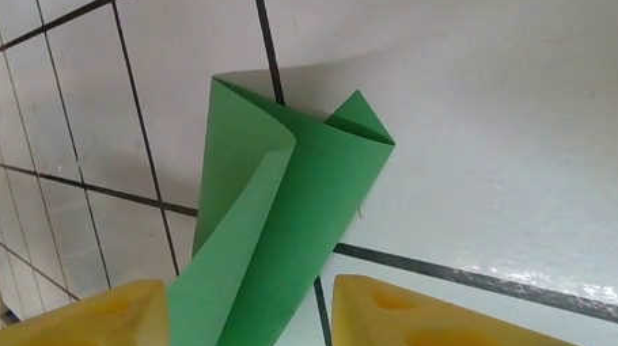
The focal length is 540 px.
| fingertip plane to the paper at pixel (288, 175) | 7 cm |
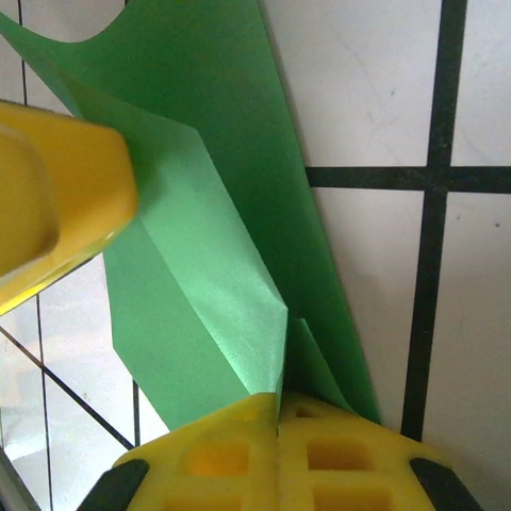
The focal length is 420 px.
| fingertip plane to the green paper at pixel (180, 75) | 5 cm |
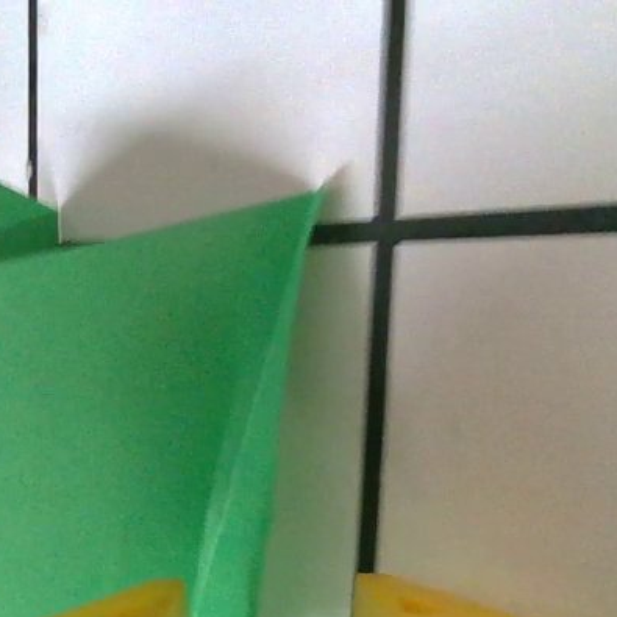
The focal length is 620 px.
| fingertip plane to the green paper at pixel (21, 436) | 3 cm |
